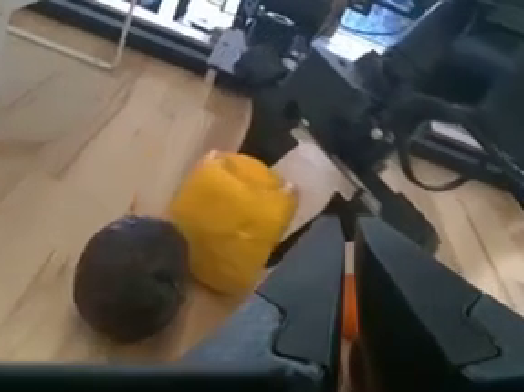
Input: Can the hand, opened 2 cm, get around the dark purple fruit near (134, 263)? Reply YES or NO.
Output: NO
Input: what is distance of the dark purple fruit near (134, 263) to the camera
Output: approx. 28.5 cm
